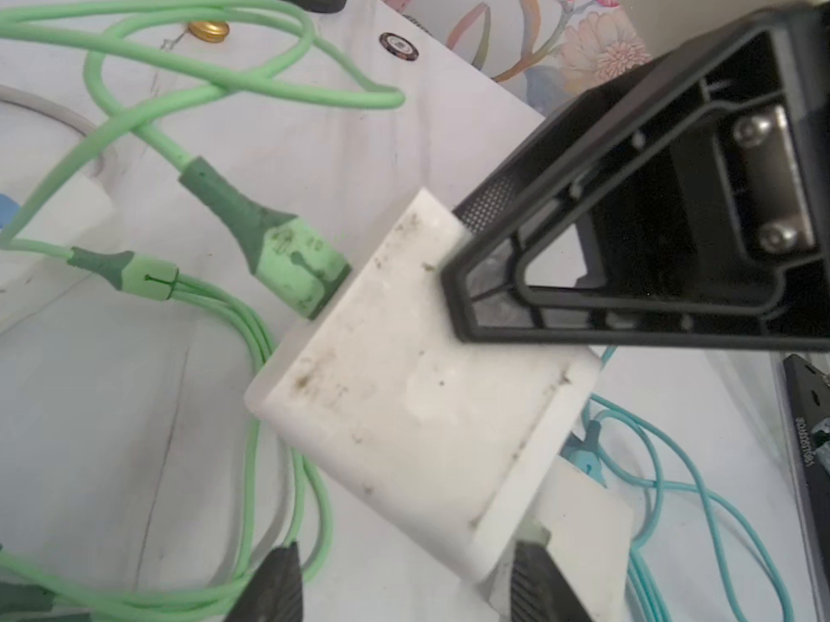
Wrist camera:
### How far must the jaws travel forward to reach the level of the white charger adapter? (in m) Roughly is fine.
0.02

